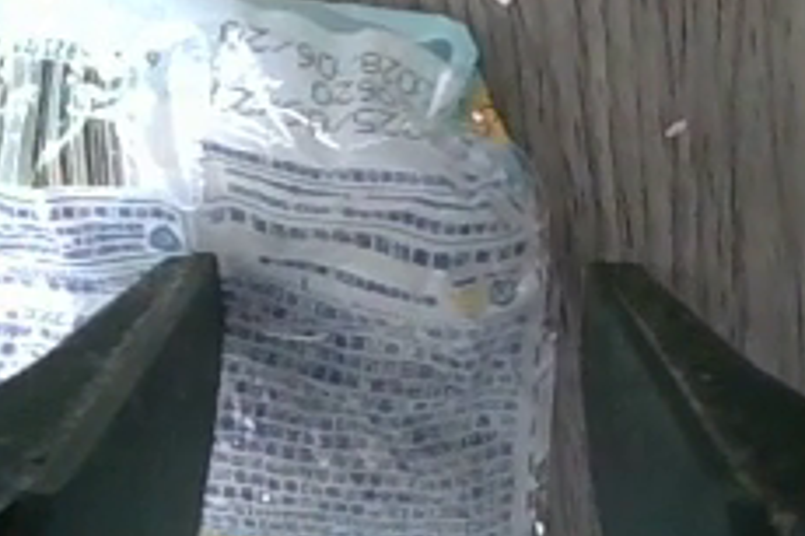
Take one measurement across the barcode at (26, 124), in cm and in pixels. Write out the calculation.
Real size ≈ 1.6 cm
Opposite edges: (26, 43), (26, 183)
Size in pixels = 183 - 43 = 140 px
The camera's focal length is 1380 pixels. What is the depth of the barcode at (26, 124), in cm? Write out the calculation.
Depth = focal length * real size / size in pixels = 1380 * 1.6 / 140 = 15.8 cm
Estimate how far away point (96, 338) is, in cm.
11.8
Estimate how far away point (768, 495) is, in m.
0.08
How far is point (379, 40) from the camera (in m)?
0.14
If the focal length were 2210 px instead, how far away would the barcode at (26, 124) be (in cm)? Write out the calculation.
Depth = focal length * real size / size in pixels = 2210 * 1.6 / 140 = 25.3 cm
